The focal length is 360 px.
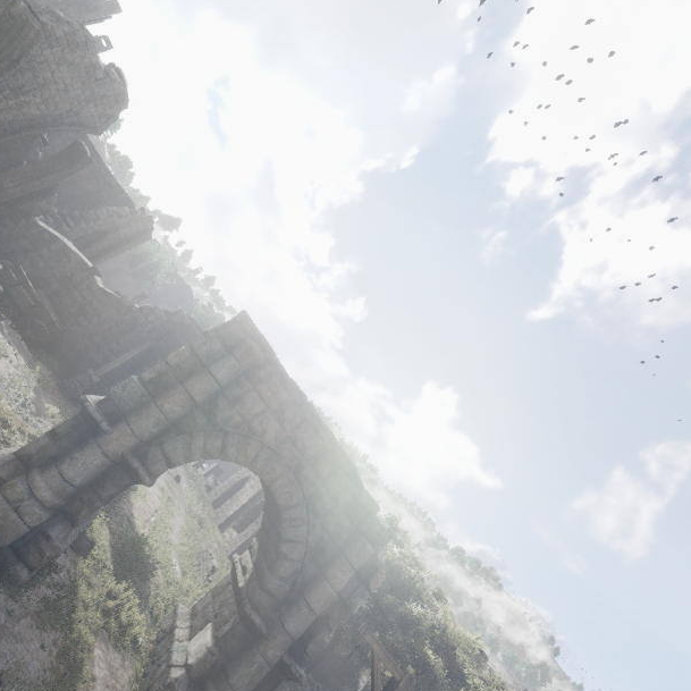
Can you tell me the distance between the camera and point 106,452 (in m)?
7.32

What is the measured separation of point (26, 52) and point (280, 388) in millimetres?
12240

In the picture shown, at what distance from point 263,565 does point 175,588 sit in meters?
4.65

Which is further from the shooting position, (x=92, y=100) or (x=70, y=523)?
(x=92, y=100)

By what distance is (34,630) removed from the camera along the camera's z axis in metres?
6.42

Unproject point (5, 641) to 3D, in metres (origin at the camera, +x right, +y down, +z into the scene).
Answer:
(-5.45, 4.73, 5.87)

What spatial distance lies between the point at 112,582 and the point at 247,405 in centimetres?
518

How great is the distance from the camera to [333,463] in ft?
30.6

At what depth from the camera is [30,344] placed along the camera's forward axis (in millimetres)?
14317

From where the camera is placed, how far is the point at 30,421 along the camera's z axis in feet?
33.3

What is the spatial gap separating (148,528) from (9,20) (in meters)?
15.9

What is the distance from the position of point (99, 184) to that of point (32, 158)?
9953 millimetres

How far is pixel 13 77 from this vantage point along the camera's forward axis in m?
11.1

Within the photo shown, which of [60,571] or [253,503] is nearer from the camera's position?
[60,571]

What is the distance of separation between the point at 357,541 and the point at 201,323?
42885 mm

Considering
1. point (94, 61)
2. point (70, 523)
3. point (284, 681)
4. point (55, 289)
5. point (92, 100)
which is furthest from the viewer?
point (55, 289)

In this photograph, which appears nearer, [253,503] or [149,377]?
[149,377]

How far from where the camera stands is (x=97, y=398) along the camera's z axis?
8.10m

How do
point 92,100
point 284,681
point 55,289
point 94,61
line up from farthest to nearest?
point 55,289 → point 92,100 → point 94,61 → point 284,681

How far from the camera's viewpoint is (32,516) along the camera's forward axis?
21.8 ft

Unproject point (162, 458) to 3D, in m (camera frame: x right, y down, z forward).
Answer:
(-4.00, 2.47, 7.95)

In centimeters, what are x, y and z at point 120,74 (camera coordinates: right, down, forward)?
(-835, -1002, 1341)

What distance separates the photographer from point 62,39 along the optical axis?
10904mm
